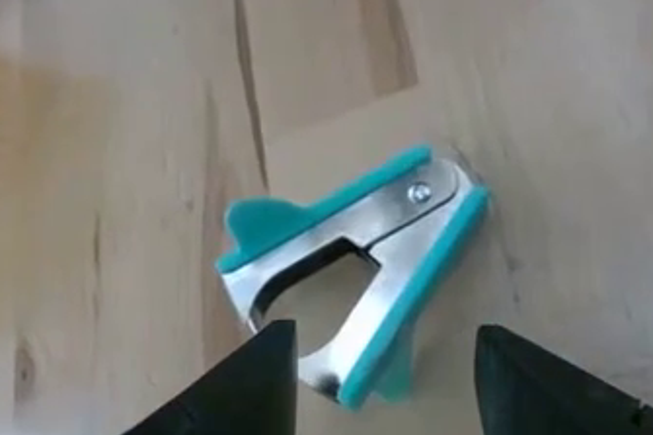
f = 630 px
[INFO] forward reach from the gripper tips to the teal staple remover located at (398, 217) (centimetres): 3.2
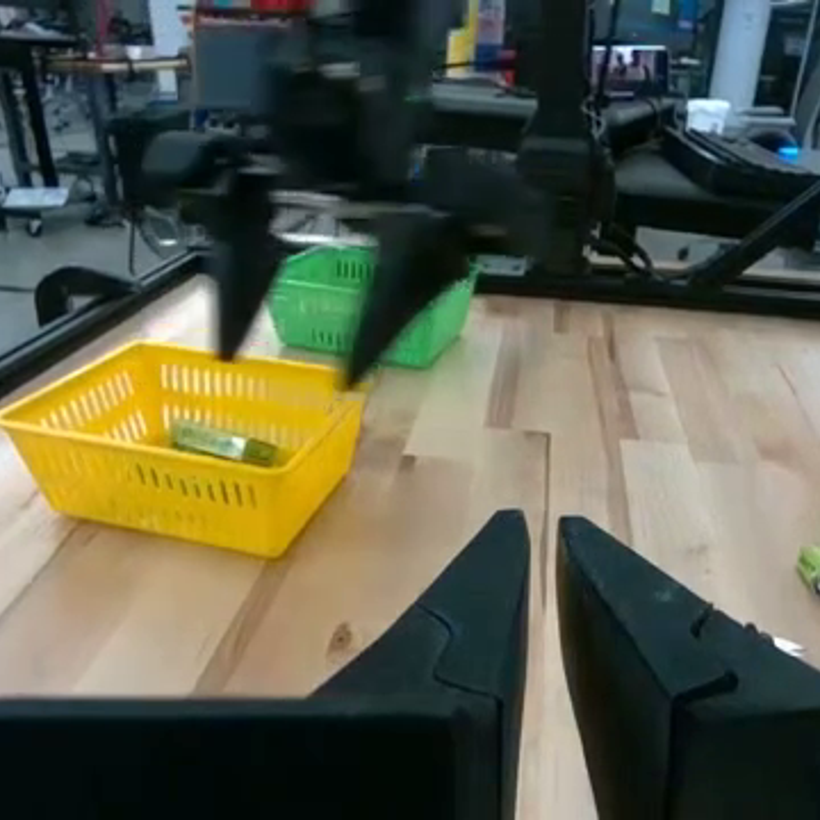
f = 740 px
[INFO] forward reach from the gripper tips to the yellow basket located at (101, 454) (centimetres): 22.1
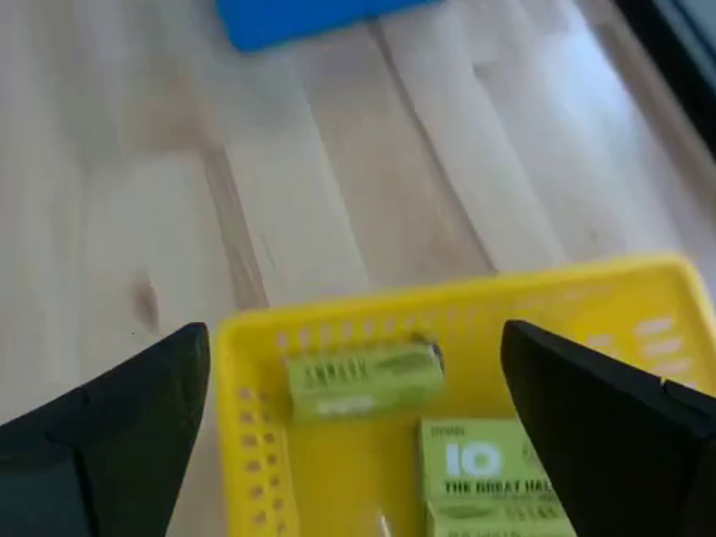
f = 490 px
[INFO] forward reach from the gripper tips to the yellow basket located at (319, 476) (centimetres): 4.3
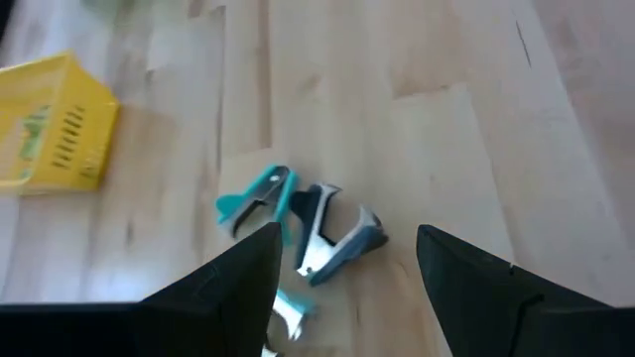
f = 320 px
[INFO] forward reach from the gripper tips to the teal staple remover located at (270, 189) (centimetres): 10.3
